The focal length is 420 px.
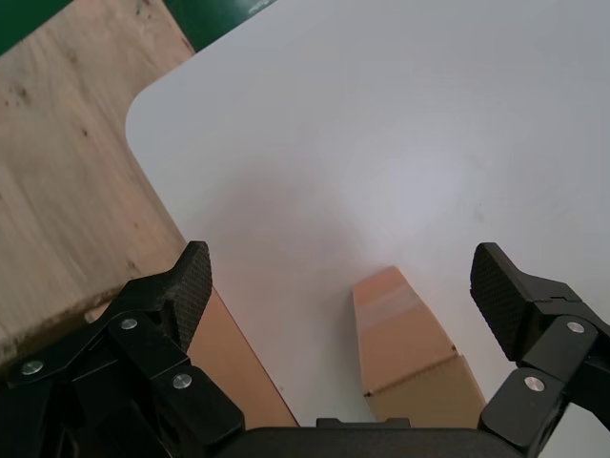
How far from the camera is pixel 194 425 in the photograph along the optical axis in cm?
7.5

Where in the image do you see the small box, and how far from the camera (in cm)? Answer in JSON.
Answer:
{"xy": [408, 352], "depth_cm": 21.8}

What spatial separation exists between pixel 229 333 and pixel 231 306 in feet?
0.110

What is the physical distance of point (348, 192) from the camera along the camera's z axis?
42.8cm

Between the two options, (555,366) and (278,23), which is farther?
(278,23)

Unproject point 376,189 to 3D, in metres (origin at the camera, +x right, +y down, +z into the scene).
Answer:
(0.074, -0.041, 0.426)

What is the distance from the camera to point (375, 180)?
0.425 m

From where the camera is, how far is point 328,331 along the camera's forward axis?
1.493 ft

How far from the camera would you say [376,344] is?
249 mm

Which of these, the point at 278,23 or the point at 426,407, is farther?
the point at 278,23

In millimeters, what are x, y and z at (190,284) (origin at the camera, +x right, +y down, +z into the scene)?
(-38, 18, 137)

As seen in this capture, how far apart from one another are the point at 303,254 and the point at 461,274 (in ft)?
0.558

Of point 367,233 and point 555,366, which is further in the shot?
point 367,233

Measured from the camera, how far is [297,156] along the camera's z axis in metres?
0.425

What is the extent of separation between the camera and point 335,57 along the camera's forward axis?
1.334 feet

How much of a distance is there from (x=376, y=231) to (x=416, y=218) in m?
0.043

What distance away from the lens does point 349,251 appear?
17.28 inches

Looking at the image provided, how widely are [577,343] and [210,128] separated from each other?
15.26 inches
